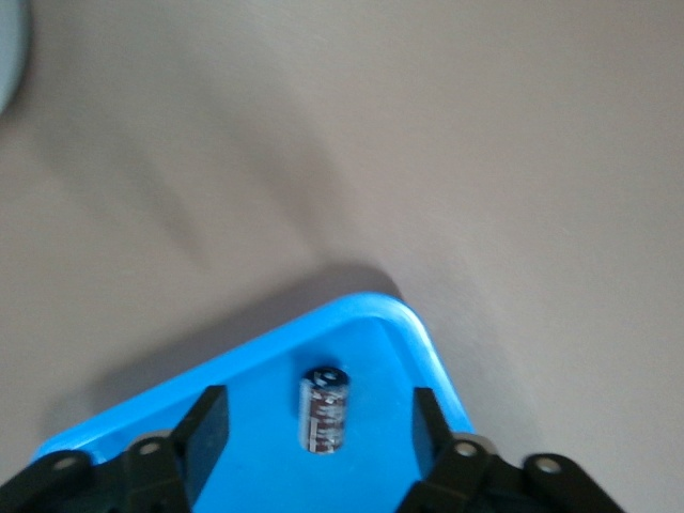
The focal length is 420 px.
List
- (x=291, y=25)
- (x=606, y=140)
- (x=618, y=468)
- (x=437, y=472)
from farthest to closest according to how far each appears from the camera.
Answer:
(x=618, y=468) → (x=606, y=140) → (x=291, y=25) → (x=437, y=472)

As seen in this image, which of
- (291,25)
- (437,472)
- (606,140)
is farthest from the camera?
(606,140)

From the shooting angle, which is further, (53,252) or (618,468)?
(618,468)

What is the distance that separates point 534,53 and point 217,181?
19.4cm

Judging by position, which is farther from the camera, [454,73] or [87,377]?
[87,377]

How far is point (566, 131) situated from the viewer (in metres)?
0.243

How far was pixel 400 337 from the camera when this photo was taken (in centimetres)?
24.5

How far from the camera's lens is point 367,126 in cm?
23.7

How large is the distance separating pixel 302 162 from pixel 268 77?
5.0 centimetres

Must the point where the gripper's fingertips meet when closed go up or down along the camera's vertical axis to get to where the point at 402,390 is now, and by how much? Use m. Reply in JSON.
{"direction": "down", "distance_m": 0.025}

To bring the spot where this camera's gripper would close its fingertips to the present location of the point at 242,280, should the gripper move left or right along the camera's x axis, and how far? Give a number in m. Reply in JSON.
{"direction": "left", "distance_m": 0.054}

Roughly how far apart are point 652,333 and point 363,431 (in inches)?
8.21

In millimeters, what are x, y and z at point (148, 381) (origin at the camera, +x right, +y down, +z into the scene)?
(-131, 79, 273)

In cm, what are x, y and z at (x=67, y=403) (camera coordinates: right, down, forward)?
(-18.6, 9.5, 27.4)

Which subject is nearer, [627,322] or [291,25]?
[291,25]

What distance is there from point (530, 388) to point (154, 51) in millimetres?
315

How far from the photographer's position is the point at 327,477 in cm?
29.6

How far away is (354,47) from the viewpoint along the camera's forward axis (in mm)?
226

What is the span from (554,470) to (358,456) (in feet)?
0.709

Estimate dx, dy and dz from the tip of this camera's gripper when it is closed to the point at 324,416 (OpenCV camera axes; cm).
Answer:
(-0.2, 3.1, 8.5)

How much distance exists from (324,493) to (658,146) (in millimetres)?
318

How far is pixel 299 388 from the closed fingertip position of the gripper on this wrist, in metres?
0.116

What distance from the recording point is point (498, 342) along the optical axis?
0.276 metres

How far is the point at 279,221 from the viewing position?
9.81 inches

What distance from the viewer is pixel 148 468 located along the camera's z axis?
0.102 metres

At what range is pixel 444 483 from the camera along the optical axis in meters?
0.092

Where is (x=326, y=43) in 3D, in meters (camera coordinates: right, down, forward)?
(-0.010, -0.119, 0.225)
